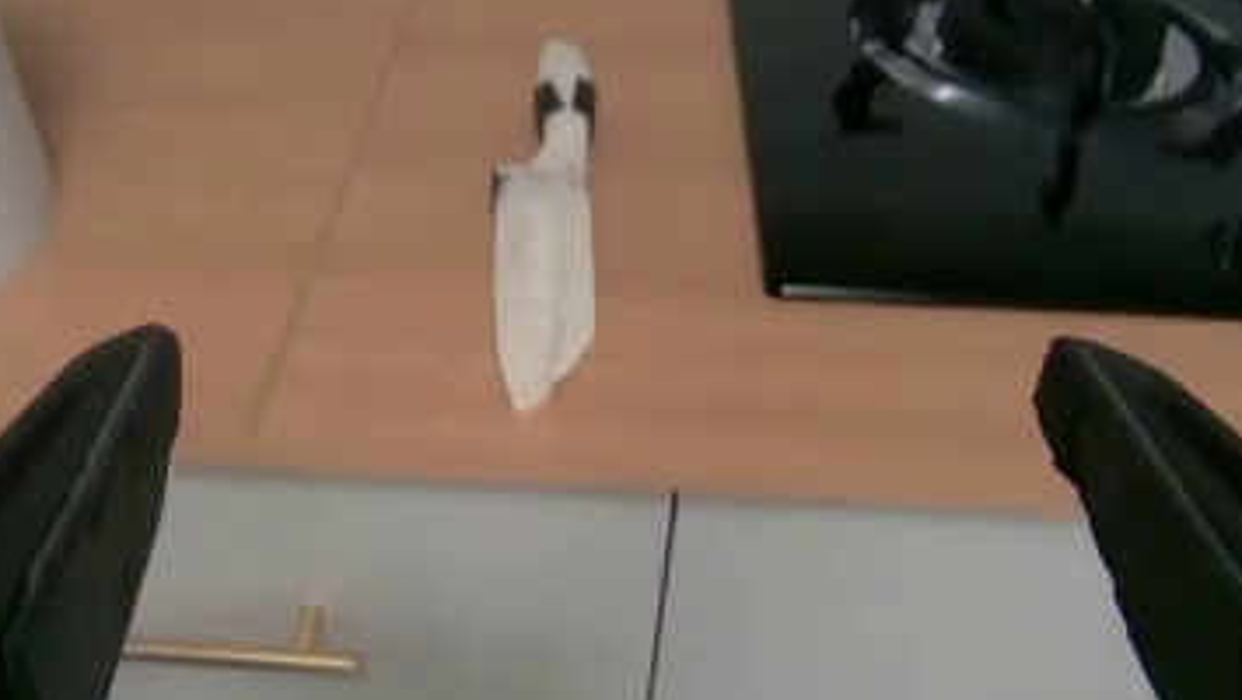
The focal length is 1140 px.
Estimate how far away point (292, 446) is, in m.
0.408
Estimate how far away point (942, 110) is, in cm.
57.9
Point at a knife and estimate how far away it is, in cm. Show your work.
Position in the image: (540, 257)
Edge pixels: (494, 226), (592, 228)
Apparent size = √((592 - 494)² + (228 - 226)²) = 98 px
Real size ≈ 4.2 cm
Distance from the camera = focal length · real size / apparent size = 1140 · 4.2 / 98 = 48.9 cm
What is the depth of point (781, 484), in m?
0.404
